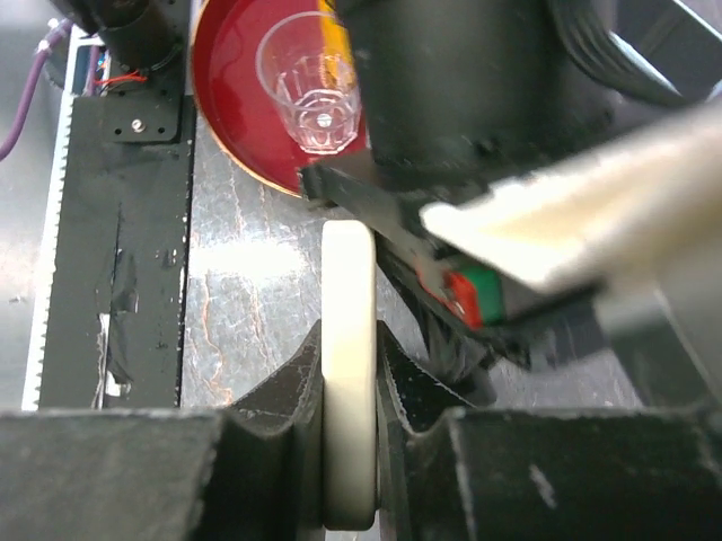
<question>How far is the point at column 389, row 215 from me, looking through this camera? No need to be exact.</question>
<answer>8 cm.</answer>
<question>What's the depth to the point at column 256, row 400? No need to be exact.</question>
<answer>8 cm.</answer>
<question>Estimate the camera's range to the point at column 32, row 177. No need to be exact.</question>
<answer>40 cm.</answer>
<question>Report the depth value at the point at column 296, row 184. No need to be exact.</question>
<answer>39 cm.</answer>
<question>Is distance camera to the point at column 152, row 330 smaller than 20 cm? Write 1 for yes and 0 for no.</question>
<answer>0</answer>
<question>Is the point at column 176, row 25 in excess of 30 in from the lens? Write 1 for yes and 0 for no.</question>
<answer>0</answer>
